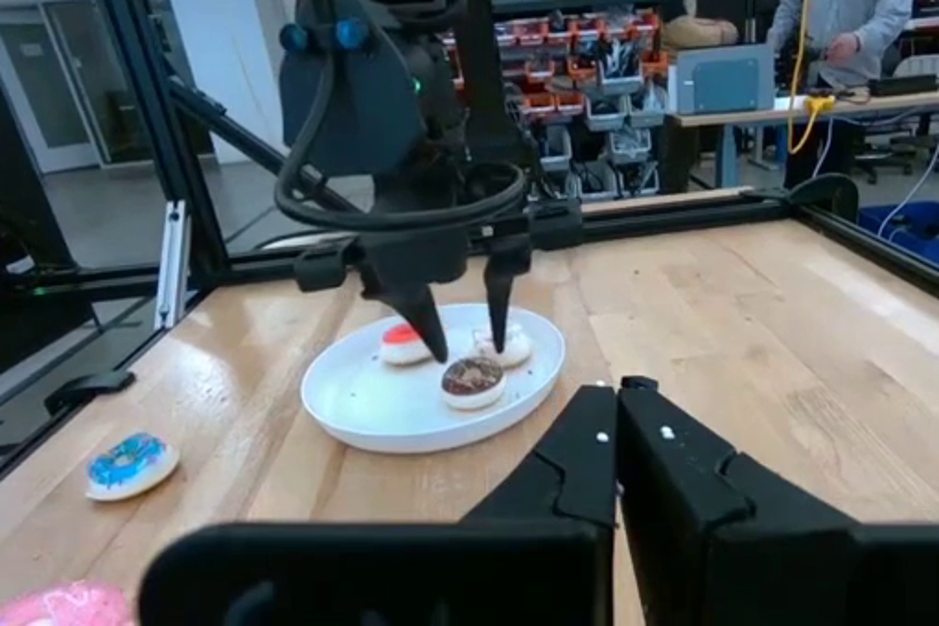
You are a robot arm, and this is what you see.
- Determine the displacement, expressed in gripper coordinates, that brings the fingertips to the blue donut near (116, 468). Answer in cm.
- Left: 28.3 centimetres; down: 17.3 centimetres; forward: 20.8 centimetres.
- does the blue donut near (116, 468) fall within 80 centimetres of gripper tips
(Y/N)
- Y.
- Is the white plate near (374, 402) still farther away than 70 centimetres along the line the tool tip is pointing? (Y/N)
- N.
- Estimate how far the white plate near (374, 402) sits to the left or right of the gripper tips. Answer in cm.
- Left: 14.5 centimetres.
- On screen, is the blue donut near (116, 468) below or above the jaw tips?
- Below.
